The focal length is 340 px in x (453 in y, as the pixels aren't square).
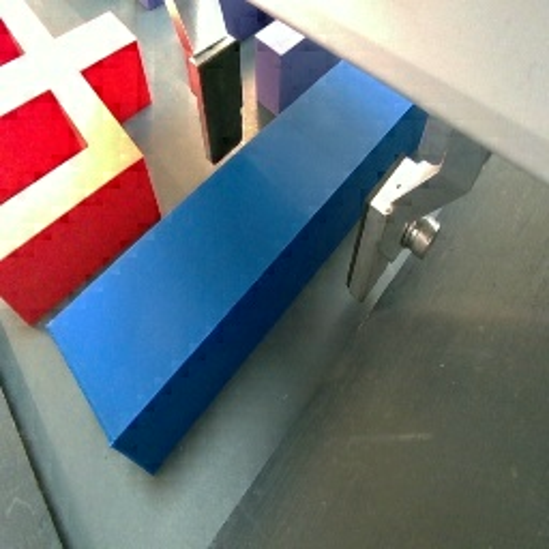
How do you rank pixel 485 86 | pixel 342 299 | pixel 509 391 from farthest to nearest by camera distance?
pixel 342 299 > pixel 509 391 > pixel 485 86

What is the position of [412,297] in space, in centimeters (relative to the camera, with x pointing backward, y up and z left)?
(-12.1, -0.6, -5.2)

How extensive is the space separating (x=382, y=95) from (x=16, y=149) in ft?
0.576

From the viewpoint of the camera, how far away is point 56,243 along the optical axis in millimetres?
132

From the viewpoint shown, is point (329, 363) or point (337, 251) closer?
point (329, 363)

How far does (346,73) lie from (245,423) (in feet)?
0.399

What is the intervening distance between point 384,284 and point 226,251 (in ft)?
0.249

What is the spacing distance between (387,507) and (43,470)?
116 millimetres

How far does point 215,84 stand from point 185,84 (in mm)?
71

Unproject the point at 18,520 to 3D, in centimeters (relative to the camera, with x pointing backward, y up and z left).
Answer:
(-10.1, -5.6, 7.6)

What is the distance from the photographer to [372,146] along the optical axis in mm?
132

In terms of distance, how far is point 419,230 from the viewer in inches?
4.44

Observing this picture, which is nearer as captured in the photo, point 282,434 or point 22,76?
point 282,434

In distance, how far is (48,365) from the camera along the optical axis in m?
0.134

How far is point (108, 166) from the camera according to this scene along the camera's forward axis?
0.454ft

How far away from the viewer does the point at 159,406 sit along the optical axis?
0.316 ft

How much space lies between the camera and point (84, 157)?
14.0 cm

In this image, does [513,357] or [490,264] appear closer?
[513,357]

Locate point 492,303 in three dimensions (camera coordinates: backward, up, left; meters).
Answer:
(-0.096, -0.006, -0.065)

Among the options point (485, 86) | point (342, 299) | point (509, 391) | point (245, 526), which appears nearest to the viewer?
point (485, 86)

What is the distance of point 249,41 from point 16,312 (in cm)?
18.6

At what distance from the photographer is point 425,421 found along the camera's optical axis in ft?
0.272

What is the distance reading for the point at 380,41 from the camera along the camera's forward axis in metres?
0.063
